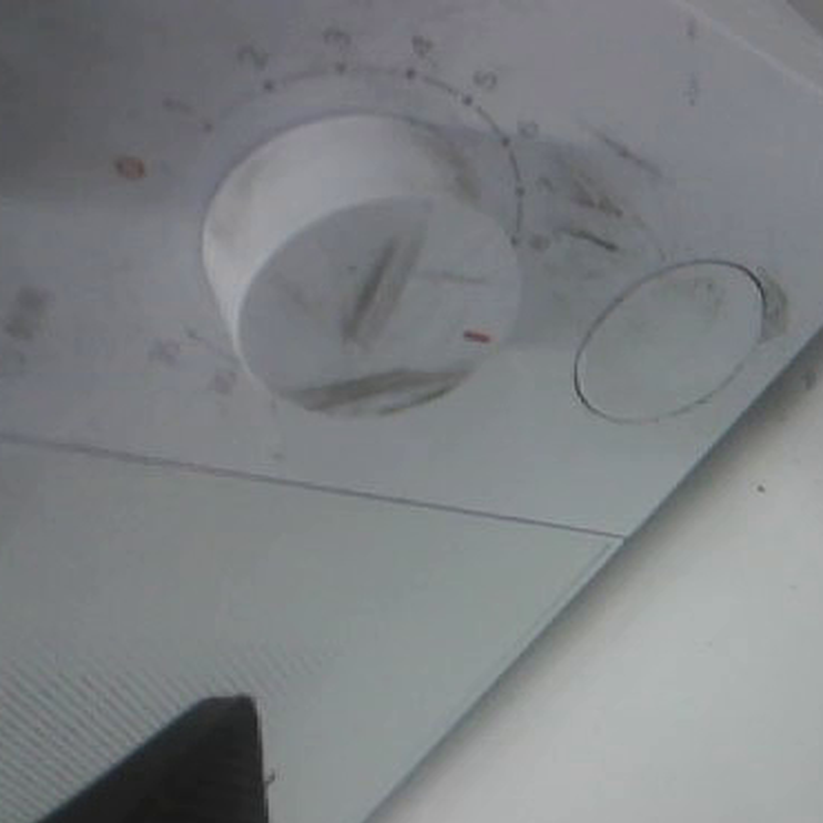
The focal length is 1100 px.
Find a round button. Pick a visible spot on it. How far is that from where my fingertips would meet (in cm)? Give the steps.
Where the fingertips would meet: at (571, 775), depth ≈ 12.0 cm
Round button: at (675, 338), depth ≈ 17.6 cm
Forward = object depth − fingertip depth = 17.6 − 12.0 = 5.6 cm
Right of the fingertips ≈ 1.7 cm
Down from the fingertips ≈ -5.5 cm
Total distance = √(forward² + right² + down²) = √(5.6² + 1.7² + (-5.5)²) = 8.0 cm
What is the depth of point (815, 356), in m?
0.215
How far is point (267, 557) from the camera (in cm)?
17.7
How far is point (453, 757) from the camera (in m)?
0.278
